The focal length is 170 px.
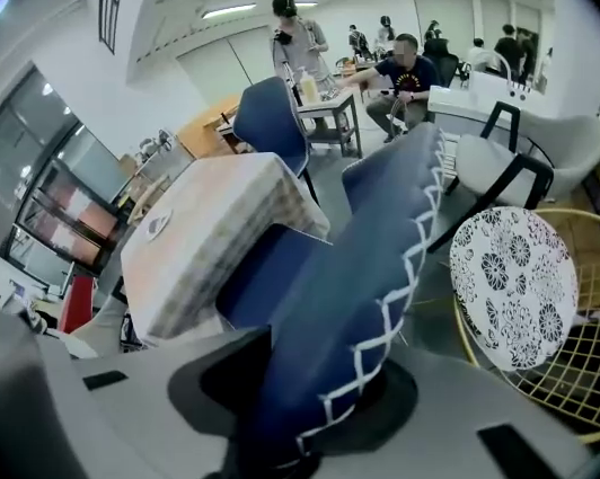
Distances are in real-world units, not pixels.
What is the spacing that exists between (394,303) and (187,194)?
707mm

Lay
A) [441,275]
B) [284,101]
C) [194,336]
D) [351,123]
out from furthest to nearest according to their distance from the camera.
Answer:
[351,123], [441,275], [284,101], [194,336]

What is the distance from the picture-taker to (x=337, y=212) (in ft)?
3.648

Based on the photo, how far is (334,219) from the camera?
1.090 meters

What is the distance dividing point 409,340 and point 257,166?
35.09 inches

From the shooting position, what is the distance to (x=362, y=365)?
0.051 meters

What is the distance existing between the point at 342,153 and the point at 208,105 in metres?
4.275

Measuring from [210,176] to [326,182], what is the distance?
964 mm

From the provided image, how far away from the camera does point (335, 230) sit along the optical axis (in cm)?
104.1

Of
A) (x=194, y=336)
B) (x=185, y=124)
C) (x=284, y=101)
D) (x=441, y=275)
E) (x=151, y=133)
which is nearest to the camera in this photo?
(x=194, y=336)

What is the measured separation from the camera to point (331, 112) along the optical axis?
1117 mm

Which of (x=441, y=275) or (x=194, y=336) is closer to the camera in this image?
(x=194, y=336)

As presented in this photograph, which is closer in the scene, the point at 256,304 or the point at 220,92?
the point at 256,304

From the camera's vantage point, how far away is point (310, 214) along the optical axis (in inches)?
25.16

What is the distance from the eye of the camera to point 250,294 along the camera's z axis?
0.505 m

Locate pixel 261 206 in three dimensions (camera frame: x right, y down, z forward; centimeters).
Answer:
(-11.1, -9.4, 47.6)

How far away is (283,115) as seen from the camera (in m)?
0.642

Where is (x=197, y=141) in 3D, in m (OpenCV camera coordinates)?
(-2.376, -2.331, 3.328)

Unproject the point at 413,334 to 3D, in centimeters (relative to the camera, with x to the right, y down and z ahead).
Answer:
(49.8, 40.9, 60.8)

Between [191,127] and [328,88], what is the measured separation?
3.533m

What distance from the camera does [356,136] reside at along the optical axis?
4.964ft

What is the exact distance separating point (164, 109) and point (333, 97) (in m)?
3.989

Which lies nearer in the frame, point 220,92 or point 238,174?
point 238,174
